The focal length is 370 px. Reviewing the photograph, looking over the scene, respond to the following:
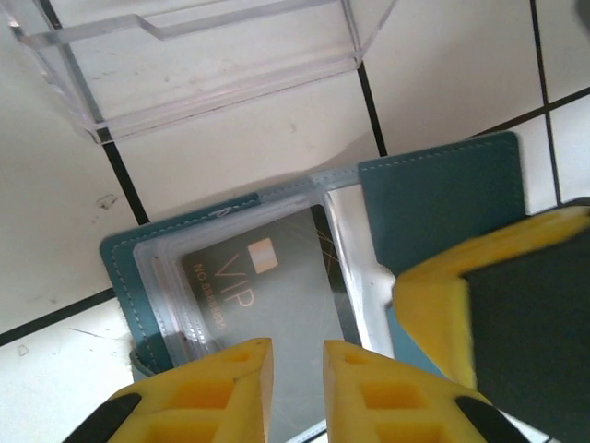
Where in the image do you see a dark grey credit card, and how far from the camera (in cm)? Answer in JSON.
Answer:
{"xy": [277, 277], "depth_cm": 13.5}

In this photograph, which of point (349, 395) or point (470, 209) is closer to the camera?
point (349, 395)

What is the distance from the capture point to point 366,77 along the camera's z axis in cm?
14.8

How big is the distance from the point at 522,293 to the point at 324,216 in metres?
0.068

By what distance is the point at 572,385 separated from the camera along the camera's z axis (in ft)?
0.280

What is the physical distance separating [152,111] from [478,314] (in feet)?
0.387

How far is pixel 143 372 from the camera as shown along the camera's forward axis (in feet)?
0.417

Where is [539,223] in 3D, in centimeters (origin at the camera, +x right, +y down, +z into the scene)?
(7.6, 0.0, 11.1)

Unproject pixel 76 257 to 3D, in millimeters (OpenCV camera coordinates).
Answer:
(-73, 11, 122)

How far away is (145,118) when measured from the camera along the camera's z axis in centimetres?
12.2

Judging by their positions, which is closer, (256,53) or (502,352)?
(502,352)

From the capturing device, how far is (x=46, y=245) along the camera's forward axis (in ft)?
0.389

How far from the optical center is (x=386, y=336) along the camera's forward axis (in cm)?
15.0

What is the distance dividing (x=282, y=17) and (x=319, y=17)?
0.015 m

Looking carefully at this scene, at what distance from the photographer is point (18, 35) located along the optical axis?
0.108 m

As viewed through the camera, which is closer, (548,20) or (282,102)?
(282,102)

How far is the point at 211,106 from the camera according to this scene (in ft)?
0.423

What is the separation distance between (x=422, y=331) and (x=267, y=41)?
0.374 feet

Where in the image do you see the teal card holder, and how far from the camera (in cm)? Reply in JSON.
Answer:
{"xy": [442, 194], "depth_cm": 13.4}

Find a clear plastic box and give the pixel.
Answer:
(203,65)
